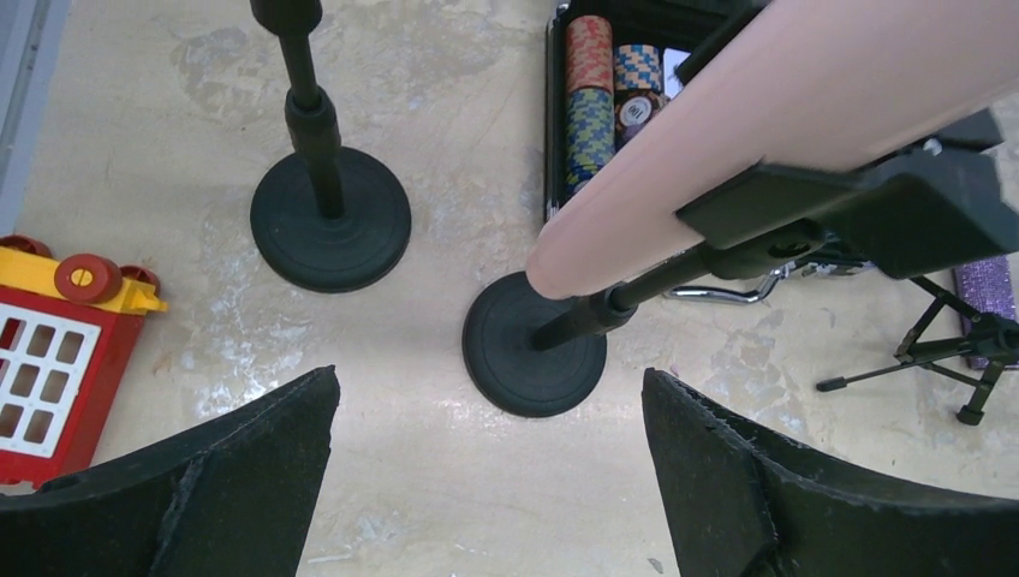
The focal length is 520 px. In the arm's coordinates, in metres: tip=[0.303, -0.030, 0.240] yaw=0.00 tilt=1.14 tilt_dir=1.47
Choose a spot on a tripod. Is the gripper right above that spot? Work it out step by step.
Tripod: at (991, 339)
Spot straight below the gripper: (426, 418)
Offset right in the image ≈ 0.407 m
Offset up in the image ≈ 0.060 m
Image right, in the arm's axes = (cos(yaw), sin(yaw)) = (cos(0.00), sin(0.00)) = (1.000, 0.000)
Image up, in the arm's axes = (-sin(yaw), cos(yaw)) = (0.000, 1.000)
Move = offset right × image right + offset up × image up = 0.407 × (1.000, 0.000) + 0.060 × (0.000, 1.000) = (0.407, 0.060) m
Target = tip + move = (0.303, -0.030) + (0.407, 0.060) = (0.710, 0.030) m
Distance to move = √(0.407² + 0.060²) = 0.411 m
Lined up (within 0.02 m)? 0.411 ≥ 0.02, so no
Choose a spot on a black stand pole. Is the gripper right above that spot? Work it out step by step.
Black stand pole: at (331, 207)
Spot straight below the gripper: (426, 418)
Offset right in the image ≈ -0.074 m
Offset up in the image ≈ 0.132 m
Image right, in the arm's axes = (cos(yaw), sin(yaw)) = (cos(0.00), sin(0.00)) = (1.000, 0.000)
Image up, in the arm's axes = (-sin(yaw), cos(yaw)) = (0.000, 1.000)
Move = offset right × image right + offset up × image up = -0.074 × (1.000, 0.000) + 0.132 × (0.000, 1.000) = (-0.074, 0.132) m
Target = tip + move = (0.303, -0.030) + (-0.074, 0.132) = (0.229, 0.102) m
Distance to move = √((-0.074)² + 0.132²) = 0.151 m
Lined up (within 0.02 m)? 0.151 ≥ 0.02, so no
